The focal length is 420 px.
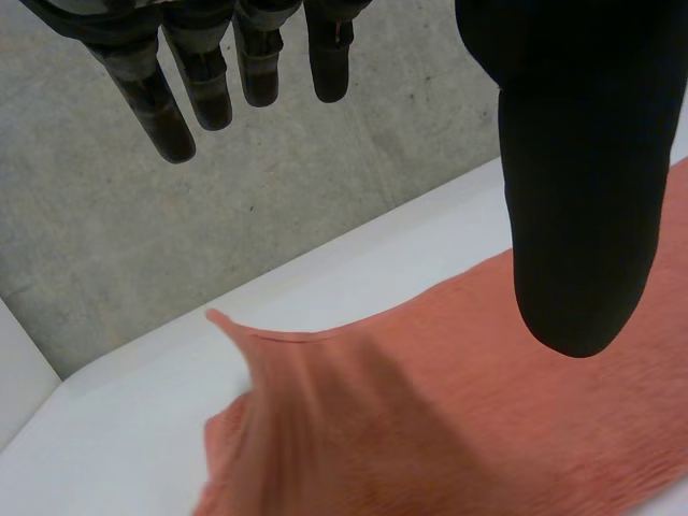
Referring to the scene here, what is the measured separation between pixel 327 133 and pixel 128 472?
508 millimetres

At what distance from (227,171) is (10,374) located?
14.82 inches

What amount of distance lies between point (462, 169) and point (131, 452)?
618mm

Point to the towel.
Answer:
(430, 430)

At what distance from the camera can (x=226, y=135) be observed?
61.3cm

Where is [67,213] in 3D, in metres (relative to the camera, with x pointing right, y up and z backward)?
(-0.385, 0.067, -0.580)

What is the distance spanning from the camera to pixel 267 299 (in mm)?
547

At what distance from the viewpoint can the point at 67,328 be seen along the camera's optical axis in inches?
23.87

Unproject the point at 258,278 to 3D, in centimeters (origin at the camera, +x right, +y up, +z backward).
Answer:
(-13.4, -2.7, -65.5)

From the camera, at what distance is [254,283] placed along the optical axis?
63.8 cm

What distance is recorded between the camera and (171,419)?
0.354 m

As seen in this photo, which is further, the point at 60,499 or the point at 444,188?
the point at 444,188

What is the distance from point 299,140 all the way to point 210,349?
0.342 m

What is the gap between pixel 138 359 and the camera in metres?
0.539

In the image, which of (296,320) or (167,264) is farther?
(167,264)

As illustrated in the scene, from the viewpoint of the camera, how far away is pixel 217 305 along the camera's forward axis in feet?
2.011

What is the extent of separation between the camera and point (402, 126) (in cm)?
67.8

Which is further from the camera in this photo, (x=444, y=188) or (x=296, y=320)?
(x=444, y=188)
